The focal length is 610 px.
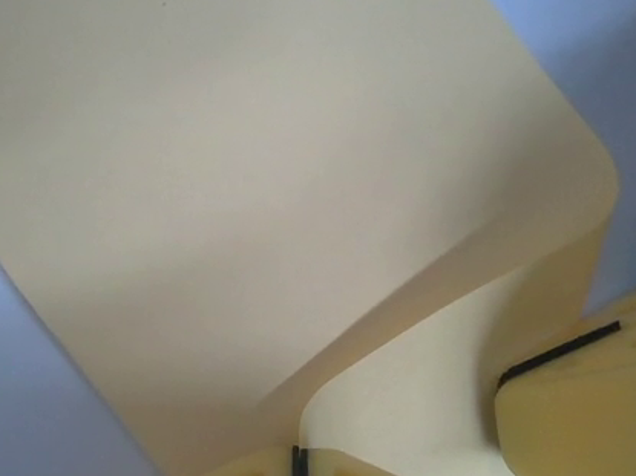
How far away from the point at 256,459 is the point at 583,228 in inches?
3.01

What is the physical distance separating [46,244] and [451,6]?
0.083 metres

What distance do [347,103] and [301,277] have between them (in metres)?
0.032

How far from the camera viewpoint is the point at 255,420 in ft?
0.308

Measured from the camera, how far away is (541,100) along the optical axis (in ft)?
0.392

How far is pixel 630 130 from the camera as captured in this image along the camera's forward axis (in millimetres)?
126

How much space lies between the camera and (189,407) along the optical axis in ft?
0.298

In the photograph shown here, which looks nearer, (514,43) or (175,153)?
(175,153)

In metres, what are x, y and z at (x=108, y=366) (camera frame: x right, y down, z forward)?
(-0.031, 0.019, 0.088)

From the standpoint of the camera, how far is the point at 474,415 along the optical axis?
0.348 ft

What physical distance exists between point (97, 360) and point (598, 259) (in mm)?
93

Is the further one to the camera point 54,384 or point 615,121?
point 615,121

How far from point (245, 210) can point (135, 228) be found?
1.8cm

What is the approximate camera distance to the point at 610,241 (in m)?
0.120

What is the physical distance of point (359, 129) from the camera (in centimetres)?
10.6

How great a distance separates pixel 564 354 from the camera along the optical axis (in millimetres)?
99

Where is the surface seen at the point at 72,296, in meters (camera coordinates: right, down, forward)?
(-0.036, 0.009, 0.088)

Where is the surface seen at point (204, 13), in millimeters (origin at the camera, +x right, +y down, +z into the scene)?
(-19, -37, 100)

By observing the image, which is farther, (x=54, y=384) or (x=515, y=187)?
(x=515, y=187)

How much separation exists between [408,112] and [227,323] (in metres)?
0.049

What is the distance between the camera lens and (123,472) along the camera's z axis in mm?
87
